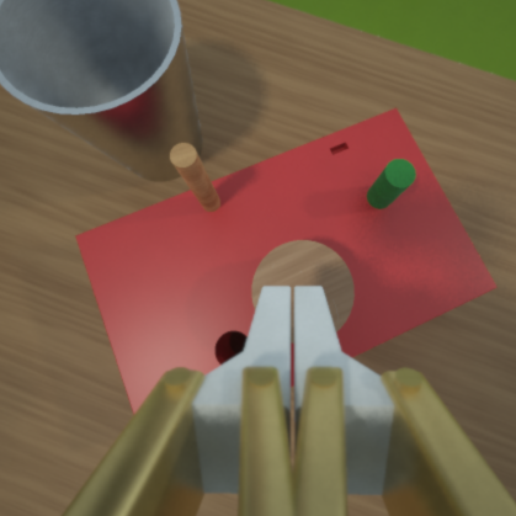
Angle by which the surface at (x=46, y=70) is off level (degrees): 84 degrees
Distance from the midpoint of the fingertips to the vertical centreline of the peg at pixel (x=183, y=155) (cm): 7.5 cm
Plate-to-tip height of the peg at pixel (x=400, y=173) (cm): 3.6 cm
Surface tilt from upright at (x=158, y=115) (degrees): 7 degrees
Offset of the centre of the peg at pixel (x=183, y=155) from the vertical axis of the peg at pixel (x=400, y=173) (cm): 9.5 cm
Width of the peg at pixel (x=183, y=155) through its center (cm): 1.0 cm
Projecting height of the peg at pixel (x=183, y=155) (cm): 6.3 cm
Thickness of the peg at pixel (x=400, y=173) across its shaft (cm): 1.5 cm
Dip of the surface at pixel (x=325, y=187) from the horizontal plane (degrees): 0 degrees
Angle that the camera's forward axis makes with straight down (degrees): 9 degrees
